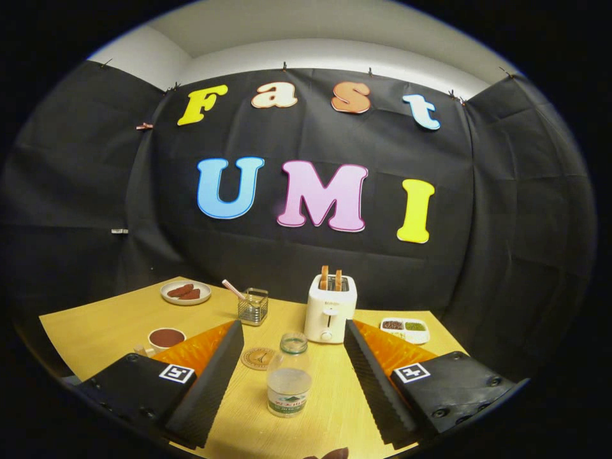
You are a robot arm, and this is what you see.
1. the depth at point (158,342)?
26.3 centimeters
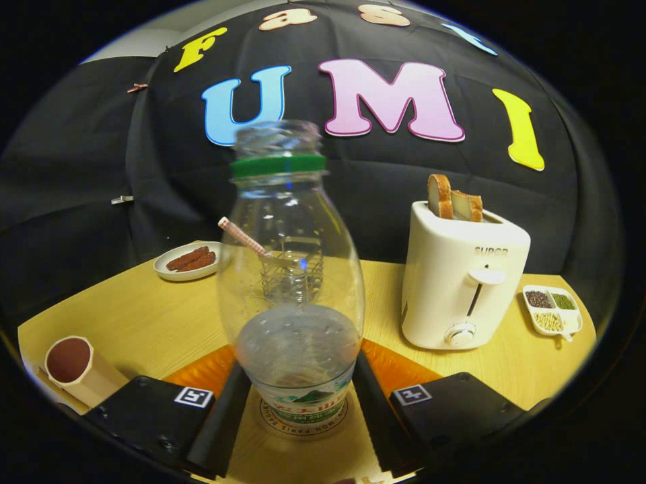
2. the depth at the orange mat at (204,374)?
8.1 centimeters
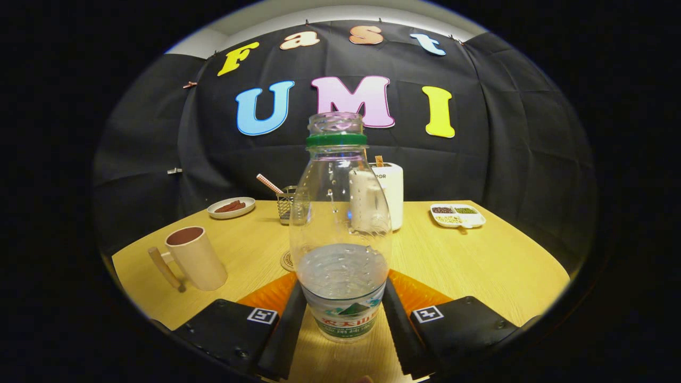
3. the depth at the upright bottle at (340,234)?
8.5 centimeters
